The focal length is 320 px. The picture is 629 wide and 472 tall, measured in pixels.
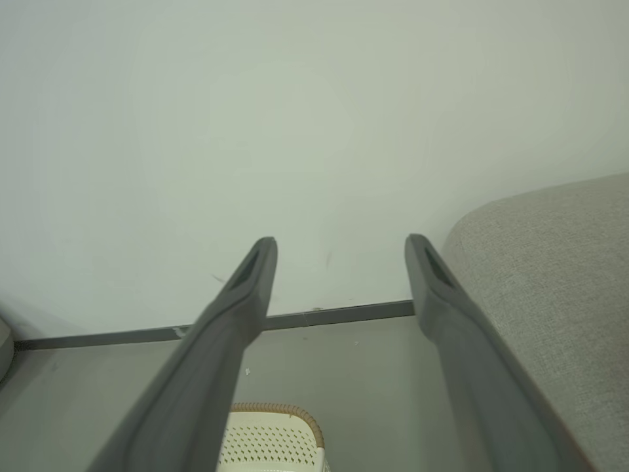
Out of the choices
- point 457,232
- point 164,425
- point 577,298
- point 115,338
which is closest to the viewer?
point 164,425

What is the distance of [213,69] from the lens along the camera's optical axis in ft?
1.50

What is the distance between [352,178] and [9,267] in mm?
897

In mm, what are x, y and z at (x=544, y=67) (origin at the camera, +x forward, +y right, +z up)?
(390, 292, 214)

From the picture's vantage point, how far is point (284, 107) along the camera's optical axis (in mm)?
474

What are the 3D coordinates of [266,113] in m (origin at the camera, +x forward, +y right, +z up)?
(0.484, -0.070, 0.184)

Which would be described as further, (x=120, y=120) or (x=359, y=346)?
(x=359, y=346)

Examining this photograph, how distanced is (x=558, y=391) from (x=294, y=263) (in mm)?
501

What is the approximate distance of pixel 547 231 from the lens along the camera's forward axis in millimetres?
305

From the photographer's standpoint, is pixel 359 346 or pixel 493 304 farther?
pixel 359 346

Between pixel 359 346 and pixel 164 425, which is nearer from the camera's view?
pixel 164 425

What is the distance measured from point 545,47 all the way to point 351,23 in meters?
0.24

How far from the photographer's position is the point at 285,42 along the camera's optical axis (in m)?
0.42

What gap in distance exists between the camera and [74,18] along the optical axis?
0.44 meters

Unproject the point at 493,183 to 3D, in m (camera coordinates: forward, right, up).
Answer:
(0.494, 0.280, 0.081)

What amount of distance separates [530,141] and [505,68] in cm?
11.3

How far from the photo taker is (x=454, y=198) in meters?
0.52

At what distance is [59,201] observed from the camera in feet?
2.15

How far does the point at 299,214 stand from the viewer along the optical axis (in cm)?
58.4

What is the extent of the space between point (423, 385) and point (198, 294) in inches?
20.50

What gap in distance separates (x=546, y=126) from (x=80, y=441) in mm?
1054

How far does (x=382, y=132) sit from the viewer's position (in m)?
0.47

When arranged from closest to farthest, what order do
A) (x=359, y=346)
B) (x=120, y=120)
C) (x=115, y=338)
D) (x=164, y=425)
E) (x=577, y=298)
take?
1. (x=164, y=425)
2. (x=577, y=298)
3. (x=120, y=120)
4. (x=359, y=346)
5. (x=115, y=338)
